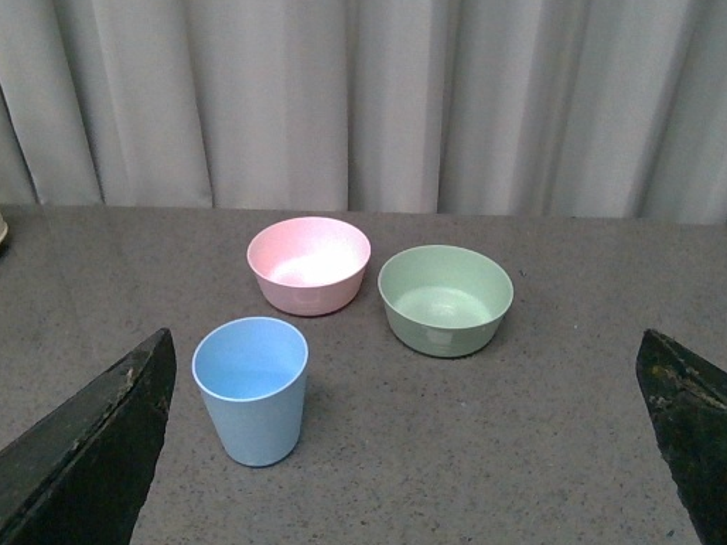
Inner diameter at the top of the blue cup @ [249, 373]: 7 cm
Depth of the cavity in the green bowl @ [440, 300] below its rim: 4 cm
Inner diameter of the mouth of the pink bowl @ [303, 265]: 11 cm
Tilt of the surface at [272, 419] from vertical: 8°
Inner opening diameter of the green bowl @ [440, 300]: 11 cm
